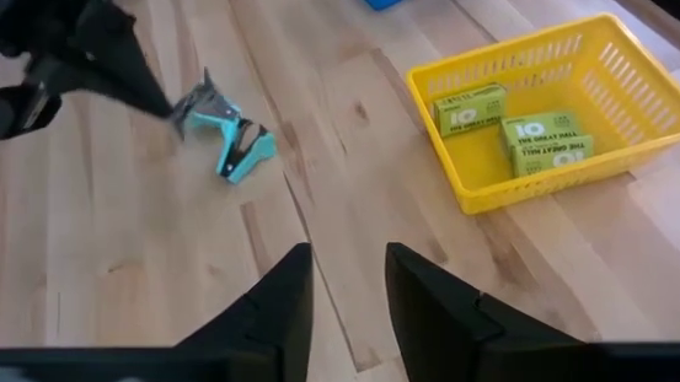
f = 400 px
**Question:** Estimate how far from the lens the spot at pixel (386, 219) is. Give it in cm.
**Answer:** 30.4 cm

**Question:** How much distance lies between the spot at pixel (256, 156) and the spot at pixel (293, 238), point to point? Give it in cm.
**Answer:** 8.4 cm

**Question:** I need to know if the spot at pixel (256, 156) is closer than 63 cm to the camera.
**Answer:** Yes

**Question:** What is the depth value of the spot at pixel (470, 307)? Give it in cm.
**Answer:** 6.9 cm

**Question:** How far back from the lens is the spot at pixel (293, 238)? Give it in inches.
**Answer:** 12.1 in

